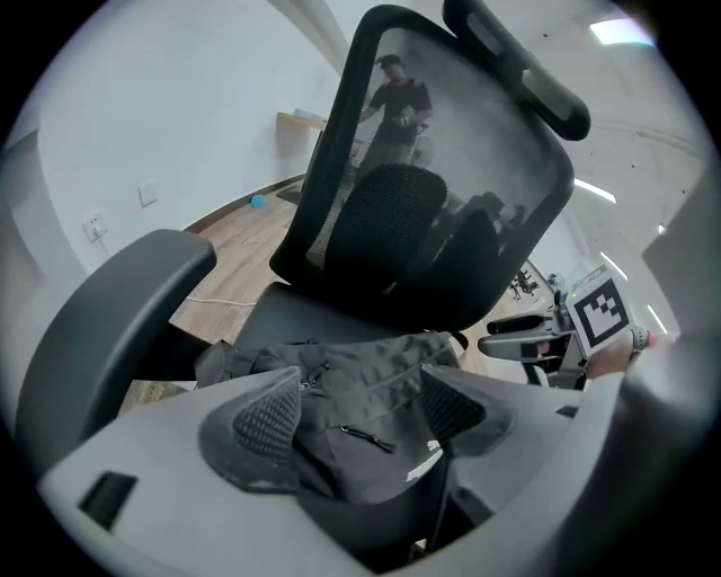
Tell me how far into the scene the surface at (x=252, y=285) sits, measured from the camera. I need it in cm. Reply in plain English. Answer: Along the camera's viewing axis, the surface at (x=252, y=285) is 72.9cm out.
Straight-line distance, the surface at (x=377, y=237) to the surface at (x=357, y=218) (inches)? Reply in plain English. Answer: Between the surface at (x=377, y=237) and the surface at (x=357, y=218), the distance is 1.7in.
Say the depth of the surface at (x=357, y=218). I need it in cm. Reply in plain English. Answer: From the viewpoint of this photo, the surface at (x=357, y=218) is 23.9cm away.
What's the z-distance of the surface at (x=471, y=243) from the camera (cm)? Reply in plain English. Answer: The z-distance from the camera to the surface at (x=471, y=243) is 25.7cm.
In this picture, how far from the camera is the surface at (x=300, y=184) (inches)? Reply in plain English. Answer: The surface at (x=300, y=184) sits 64.9in from the camera.
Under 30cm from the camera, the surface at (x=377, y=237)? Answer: yep
